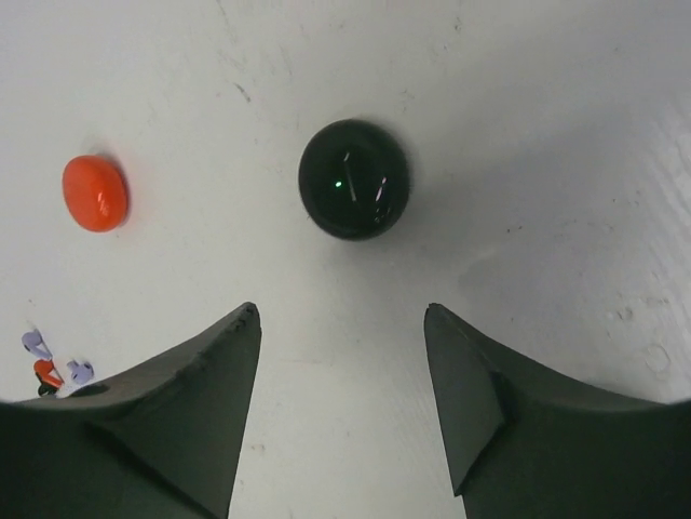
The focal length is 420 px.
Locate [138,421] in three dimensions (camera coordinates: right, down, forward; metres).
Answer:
(-0.031, 0.024, 0.062)

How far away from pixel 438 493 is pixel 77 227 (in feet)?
0.98

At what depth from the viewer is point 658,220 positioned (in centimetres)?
13.1

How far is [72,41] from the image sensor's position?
26.1 cm

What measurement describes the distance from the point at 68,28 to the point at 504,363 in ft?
1.04

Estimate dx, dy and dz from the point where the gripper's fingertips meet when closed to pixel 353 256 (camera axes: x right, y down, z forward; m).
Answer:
(0.004, -0.020, 0.043)

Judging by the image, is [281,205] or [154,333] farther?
[154,333]

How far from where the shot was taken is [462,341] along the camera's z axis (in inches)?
4.20

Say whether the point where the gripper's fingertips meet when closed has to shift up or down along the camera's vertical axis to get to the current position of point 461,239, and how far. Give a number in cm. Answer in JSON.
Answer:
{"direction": "up", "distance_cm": 2.7}

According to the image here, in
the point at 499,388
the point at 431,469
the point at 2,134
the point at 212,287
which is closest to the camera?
the point at 499,388

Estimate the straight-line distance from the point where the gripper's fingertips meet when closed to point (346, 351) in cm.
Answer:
6.3

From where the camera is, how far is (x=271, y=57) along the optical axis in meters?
0.19

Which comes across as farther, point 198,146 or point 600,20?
point 198,146

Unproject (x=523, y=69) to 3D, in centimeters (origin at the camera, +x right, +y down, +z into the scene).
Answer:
(5.9, -6.5, 14.1)

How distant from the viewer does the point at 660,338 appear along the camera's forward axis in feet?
0.45

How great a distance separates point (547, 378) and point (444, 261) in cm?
9.0

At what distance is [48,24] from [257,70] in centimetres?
18.1

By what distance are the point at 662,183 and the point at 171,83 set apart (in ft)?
0.75

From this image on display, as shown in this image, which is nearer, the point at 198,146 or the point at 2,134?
the point at 198,146

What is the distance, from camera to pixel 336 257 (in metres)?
0.20

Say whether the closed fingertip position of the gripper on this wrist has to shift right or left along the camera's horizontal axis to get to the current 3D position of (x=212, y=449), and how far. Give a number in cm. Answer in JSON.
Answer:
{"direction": "left", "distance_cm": 3.0}

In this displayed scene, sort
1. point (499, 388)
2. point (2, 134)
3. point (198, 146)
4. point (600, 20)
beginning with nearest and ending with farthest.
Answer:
point (499, 388) < point (600, 20) < point (198, 146) < point (2, 134)

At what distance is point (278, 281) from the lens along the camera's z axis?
220 mm

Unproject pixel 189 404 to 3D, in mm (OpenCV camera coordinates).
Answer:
(-31, 28, 83)

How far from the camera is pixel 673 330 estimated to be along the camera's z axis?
136 mm

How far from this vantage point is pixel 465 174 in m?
0.16

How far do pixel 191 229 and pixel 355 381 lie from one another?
128 millimetres
